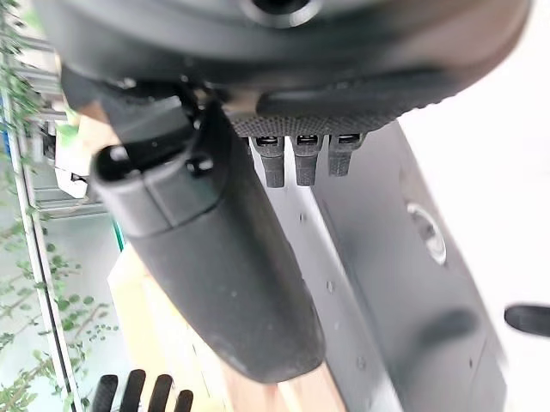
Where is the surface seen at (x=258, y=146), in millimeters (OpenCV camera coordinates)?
(-7, -31, 120)

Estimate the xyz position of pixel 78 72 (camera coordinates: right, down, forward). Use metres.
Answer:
(-0.037, -0.027, 0.049)

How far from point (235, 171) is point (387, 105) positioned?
40mm

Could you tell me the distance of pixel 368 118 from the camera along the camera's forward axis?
7.0 centimetres

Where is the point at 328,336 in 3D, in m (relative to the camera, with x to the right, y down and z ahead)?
(0.067, 0.151, 0.315)

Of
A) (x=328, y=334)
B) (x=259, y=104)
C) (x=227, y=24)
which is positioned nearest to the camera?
(x=227, y=24)

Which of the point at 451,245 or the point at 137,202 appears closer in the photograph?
the point at 137,202

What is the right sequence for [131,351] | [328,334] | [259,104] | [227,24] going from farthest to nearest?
[131,351]
[328,334]
[259,104]
[227,24]

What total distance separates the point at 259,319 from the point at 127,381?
0.820 feet

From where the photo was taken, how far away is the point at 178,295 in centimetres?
7.0

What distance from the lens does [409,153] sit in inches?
23.86

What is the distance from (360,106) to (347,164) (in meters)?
0.084

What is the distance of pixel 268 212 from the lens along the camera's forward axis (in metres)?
0.074

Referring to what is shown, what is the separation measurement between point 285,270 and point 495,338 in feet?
2.265

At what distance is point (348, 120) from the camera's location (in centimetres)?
7.2

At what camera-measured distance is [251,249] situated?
0.069 metres

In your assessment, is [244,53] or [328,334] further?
[328,334]

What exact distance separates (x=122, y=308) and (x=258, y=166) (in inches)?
22.92

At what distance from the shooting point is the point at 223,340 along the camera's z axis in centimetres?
7.9

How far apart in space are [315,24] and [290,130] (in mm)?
39

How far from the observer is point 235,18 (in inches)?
1.63

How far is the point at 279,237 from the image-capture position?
0.079 meters

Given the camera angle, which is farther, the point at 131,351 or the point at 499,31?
the point at 131,351
